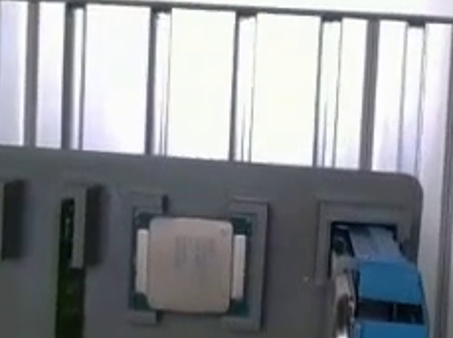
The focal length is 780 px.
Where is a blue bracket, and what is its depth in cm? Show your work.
Position in the image: (390, 331)
Opposite edges: (357, 316), (427, 312)
Size in the image = sqrt((427 - 357)^2 + (316 - 312)^2) = 70 px
Real size: about 1.9 cm
Depth = focal length * real size / size in the image = 780 * 1.9 / 70 = 21.2 cm
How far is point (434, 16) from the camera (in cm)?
36.2
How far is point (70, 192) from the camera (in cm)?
33.7
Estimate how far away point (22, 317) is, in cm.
36.3
